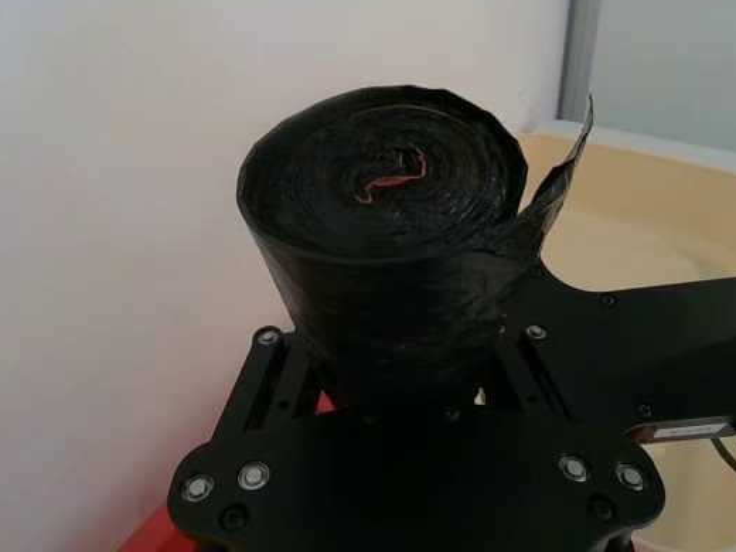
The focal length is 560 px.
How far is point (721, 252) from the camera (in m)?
0.486
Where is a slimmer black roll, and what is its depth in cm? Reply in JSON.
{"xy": [380, 197], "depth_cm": 11.0}
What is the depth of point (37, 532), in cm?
24.0
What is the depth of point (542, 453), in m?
0.119
